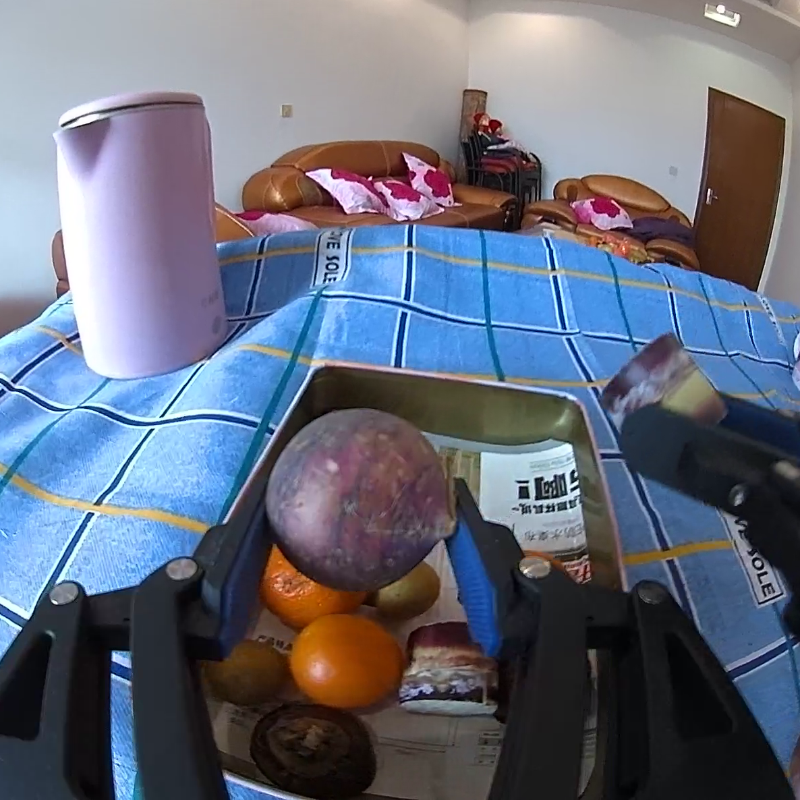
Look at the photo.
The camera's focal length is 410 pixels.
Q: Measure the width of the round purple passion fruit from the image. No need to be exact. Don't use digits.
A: forty-six millimetres
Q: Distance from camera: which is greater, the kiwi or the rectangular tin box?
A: the rectangular tin box
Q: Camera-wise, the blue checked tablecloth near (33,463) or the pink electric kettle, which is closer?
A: the blue checked tablecloth
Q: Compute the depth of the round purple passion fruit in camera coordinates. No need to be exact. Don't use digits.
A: ninety millimetres
